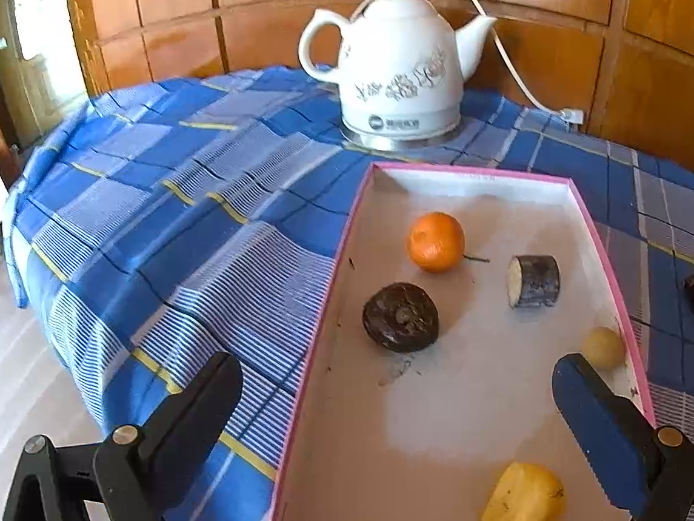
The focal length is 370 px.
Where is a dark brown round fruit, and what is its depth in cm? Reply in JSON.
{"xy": [401, 317], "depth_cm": 21.1}
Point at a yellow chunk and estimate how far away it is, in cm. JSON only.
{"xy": [522, 506], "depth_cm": 12.9}
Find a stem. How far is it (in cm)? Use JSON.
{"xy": [477, 259], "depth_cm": 27.8}
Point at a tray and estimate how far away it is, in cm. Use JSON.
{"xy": [333, 272], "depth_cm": 23.2}
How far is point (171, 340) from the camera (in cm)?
22.4
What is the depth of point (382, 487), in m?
0.160
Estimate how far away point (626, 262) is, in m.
0.284
